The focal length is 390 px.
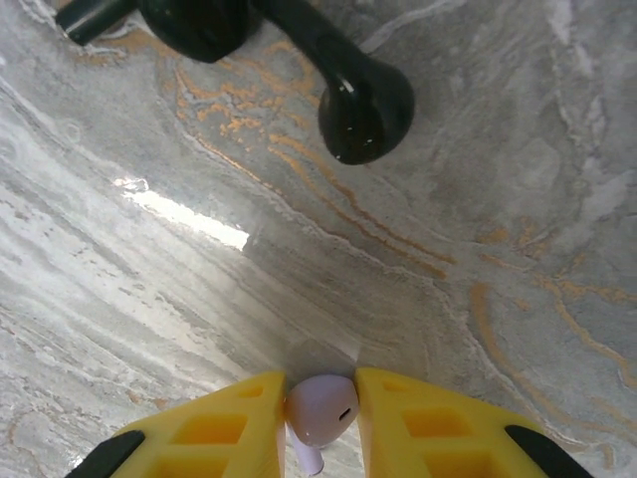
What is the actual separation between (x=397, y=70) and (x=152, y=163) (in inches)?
1.97

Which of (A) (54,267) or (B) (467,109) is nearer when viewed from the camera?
(B) (467,109)

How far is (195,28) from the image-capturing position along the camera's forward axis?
0.058 meters

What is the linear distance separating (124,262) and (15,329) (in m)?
0.042

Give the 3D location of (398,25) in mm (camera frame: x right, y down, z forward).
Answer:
(13, -35, 62)

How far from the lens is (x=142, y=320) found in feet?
0.308

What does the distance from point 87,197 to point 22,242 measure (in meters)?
0.023

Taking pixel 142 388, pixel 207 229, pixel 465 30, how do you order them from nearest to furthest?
pixel 465 30
pixel 207 229
pixel 142 388

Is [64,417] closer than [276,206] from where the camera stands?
No

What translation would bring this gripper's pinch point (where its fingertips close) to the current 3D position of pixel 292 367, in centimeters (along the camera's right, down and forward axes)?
(-0.8, -0.4, 0.0)

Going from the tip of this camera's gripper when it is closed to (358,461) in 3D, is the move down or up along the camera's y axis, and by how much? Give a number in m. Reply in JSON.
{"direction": "down", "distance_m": 0.024}

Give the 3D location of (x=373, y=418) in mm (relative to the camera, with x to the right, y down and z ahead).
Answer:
(10, 32, 70)

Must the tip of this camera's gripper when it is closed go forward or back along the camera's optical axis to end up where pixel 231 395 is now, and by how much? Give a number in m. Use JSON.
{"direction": "back", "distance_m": 0.017}

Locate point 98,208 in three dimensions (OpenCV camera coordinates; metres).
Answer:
(-0.048, -0.007, 0.083)

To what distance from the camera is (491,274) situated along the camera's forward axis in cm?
7.7

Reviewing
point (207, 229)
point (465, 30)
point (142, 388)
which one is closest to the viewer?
point (465, 30)

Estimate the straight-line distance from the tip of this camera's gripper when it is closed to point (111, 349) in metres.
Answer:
0.055

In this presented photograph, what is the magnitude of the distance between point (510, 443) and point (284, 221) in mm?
54

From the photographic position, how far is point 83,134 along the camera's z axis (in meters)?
0.077

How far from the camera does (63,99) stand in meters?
0.075

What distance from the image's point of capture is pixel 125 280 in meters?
0.090

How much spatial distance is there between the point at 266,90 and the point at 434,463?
6.7 centimetres

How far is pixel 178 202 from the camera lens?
80 mm

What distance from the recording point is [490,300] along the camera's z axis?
79 millimetres

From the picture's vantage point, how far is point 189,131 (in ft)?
0.242
